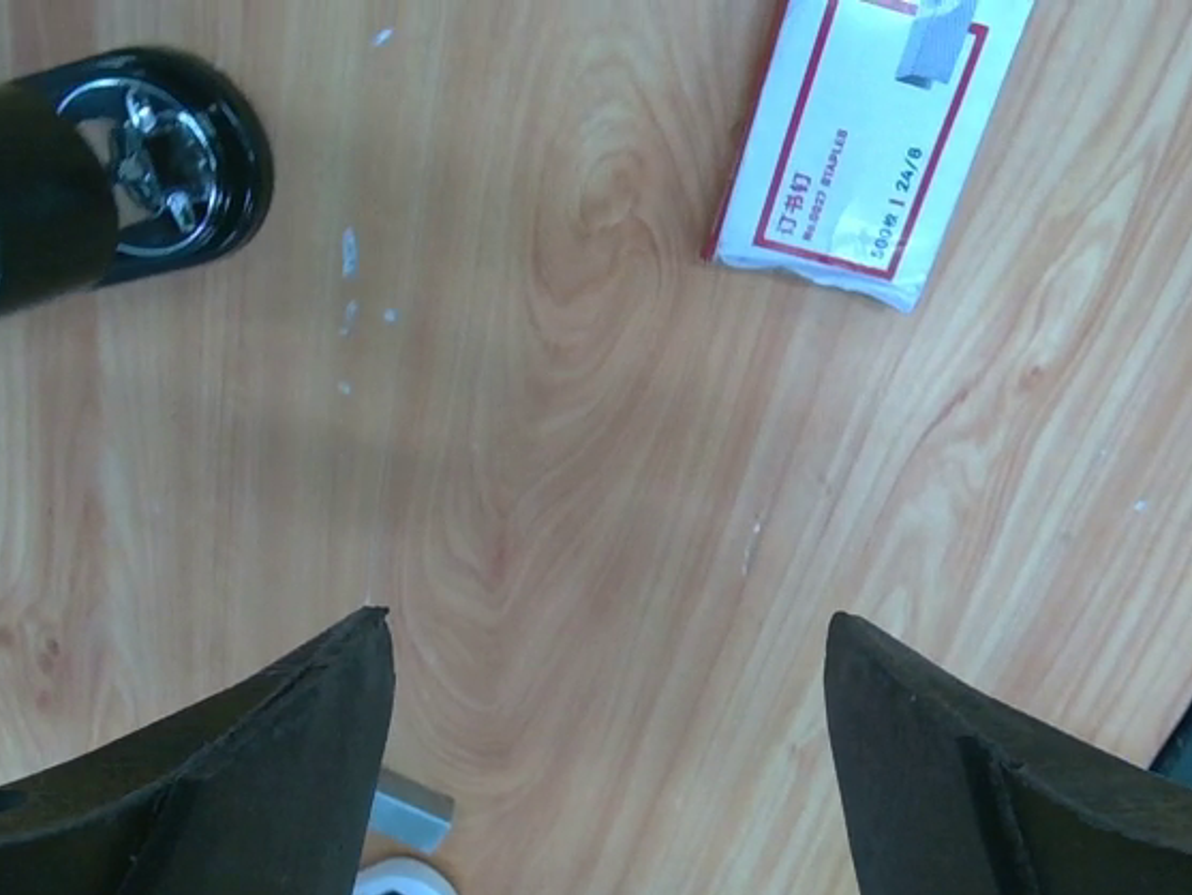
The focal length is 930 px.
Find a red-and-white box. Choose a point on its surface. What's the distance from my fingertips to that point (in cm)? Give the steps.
Where the fingertips would meet: at (606, 631), depth ≈ 14.9 cm
Red-and-white box: at (867, 129), depth ≈ 15.5 cm
Ahead = object depth − fingertip depth = 15.5 − 14.9 = 0.6 cm
Right of the fingertips ≈ 4.4 cm
Down from the fingertips ≈ -8.4 cm
Total distance = √(ahead² + right² + down²) = √(0.6² + 4.4² + (-8.4)²) = 9.5 cm
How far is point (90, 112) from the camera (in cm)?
15.3
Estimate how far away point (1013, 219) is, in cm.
17.3
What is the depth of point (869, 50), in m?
0.150
